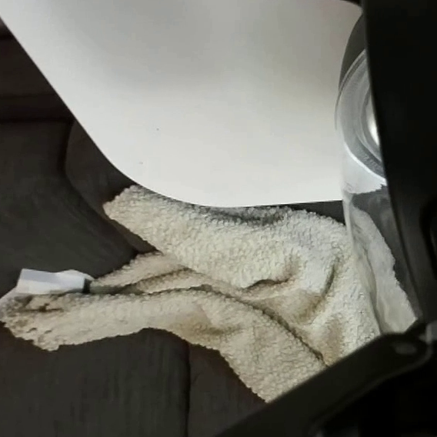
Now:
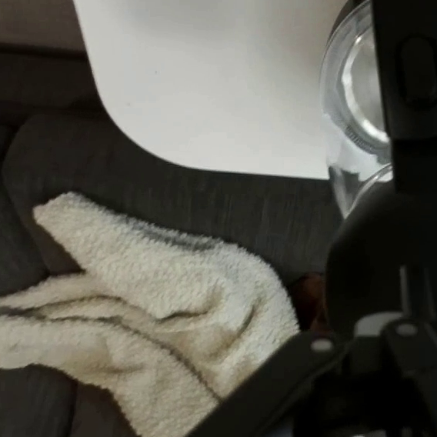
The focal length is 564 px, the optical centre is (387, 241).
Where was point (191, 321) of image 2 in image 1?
[274, 289]
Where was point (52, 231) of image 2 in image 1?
[126, 225]
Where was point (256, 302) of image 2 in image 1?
[335, 263]
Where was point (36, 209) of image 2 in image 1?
[106, 206]
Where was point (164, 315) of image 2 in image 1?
[248, 285]
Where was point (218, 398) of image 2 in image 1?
[313, 354]
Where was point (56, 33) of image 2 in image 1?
hidden
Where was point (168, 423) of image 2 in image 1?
[273, 377]
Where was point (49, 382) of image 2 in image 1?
[162, 343]
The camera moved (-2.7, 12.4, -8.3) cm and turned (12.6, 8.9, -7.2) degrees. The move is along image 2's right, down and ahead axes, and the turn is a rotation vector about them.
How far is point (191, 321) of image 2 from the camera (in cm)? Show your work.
Match in image 1: (274, 289)
Lens distortion: small
With the camera's turn undone = (274, 289) rotated by (-12.6, -8.9, 7.2) degrees = (158, 402)
Parallax in y = 402 - 321 = 81 px
Pixels from centre = 402 - 241 = 161 px
Depth = (focal length × move down - pixels from centre × move ahead) / parallax = (564 × 12.4 - 161 × (-8.3)) / 81 = (6993.6 - (-1336.3)) / 81 = 8329.9 / 81 = 102.8 cm
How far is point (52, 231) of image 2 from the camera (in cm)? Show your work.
Match in image 1: (126, 225)
Lens distortion: small
With the camera's turn undone = (126, 225) rotated by (-12.6, -8.9, 7.2) degrees = (3, 312)
Parallax in y = 312 - 231 = 81 px
Pixels from centre = 312 - 241 = 71 px
Depth = (focal length × move down - pixels from centre × move ahead) / parallax = (564 × 12.4 - 71 × (-8.3)) / 81 = (6993.6 - (-589.3)) / 81 = 7582.9 / 81 = 93.6 cm
